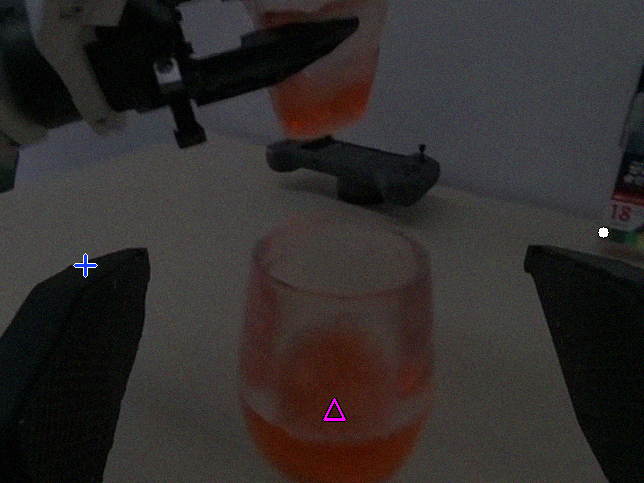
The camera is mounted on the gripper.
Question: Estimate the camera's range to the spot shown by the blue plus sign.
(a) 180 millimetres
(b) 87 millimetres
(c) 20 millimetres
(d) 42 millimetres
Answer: (b) 87 millimetres

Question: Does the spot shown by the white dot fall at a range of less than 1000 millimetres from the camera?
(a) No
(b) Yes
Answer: (b) Yes

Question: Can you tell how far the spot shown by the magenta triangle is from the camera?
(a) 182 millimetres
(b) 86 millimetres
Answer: (a) 182 millimetres

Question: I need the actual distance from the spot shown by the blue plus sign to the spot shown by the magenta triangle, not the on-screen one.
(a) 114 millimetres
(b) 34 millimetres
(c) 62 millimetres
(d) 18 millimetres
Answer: (a) 114 millimetres

